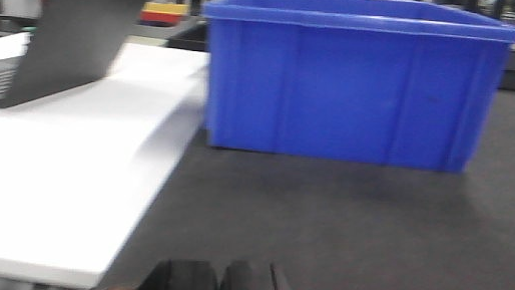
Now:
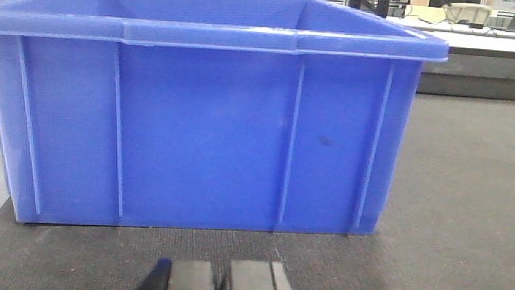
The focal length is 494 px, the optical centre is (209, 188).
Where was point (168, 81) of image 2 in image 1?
[326, 53]
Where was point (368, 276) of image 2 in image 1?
[456, 194]
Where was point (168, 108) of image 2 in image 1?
[323, 71]
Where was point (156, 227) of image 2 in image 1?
[302, 156]
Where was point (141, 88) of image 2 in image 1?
[307, 57]
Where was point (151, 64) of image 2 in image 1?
[316, 41]
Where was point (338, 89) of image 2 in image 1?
[444, 62]
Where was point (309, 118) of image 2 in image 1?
[421, 82]
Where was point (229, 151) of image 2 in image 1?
[361, 103]
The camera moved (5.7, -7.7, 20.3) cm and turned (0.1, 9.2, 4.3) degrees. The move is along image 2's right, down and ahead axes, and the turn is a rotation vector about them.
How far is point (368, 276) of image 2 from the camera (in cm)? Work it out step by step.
Match in image 1: (456, 194)
Lens distortion: small
Corrected for the turn = (456, 194) rotated by (-0.1, -9.2, -4.3) degrees = (363, 180)
Shift in y = 180 − 276 = -96 px
Pixels from centre = 180 − 188 = -8 px
Depth = (focal length × move down − pixels from centre × move ahead) ÷ shift = (494 × (-7.7) − (-8) × 20.3) ÷ (-96) = (-3803.8 − (-162.4)) ÷ (-96) = -3641.4 ÷ (-96) = 37.9 cm
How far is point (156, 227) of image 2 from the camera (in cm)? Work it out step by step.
Match in image 1: (302, 156)
Lens distortion: small
Corrected for the turn = (302, 156) rotated by (-0.1, -9.2, -4.3) degrees = (219, 154)
Shift in y = 154 − 227 = -73 px
Pixels from centre = 154 − 188 = -34 px
Depth = (focal length × move down − pixels from centre × move ahead) ÷ shift = (494 × (-7.7) − (-34) × 20.3) ÷ (-73) = (-3803.8 − (-690.2)) ÷ (-73) = -3113.6 ÷ (-73) = 42.7 cm
